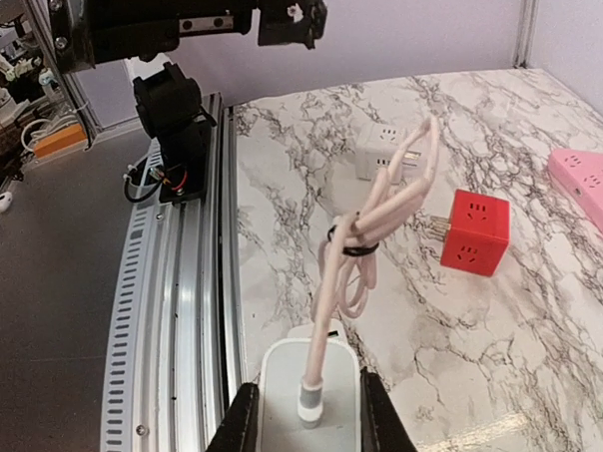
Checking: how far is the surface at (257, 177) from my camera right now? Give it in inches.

18.6 in

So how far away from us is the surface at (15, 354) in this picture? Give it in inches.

12.7 in

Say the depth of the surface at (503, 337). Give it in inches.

10.9 in

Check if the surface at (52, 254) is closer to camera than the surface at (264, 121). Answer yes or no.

yes

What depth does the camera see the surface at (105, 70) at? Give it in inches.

22.7 in

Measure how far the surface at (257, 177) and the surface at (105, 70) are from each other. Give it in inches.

17.1 in

